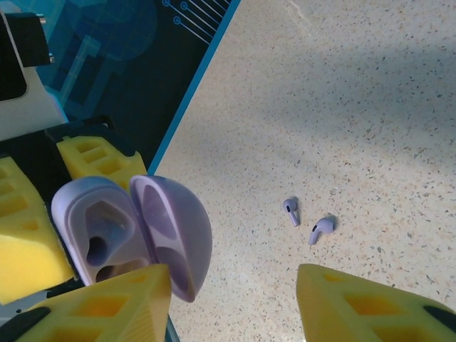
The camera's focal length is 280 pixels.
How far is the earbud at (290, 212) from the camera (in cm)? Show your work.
Physical size ≈ 2.6 cm
Opposite edges: (289, 198), (291, 221)
Size in pixels = sqrt((291 - 289)^2 + (221 - 198)^2) = 23 px
Depth = focal length * physical size / size in pixels = 280 * 2.6 / 23 = 31.7 cm
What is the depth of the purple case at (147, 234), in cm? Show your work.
Physical size ≈ 4.9 cm
Opposite edges: (53, 219), (211, 245)
Size in pixels = sqrt((211 - 53)^2 + (245 - 219)^2) = 160 px
Depth = focal length * physical size / size in pixels = 280 * 4.9 / 160 = 8.6 cm
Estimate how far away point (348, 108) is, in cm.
30.9
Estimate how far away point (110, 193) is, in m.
0.083
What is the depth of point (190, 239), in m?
0.087
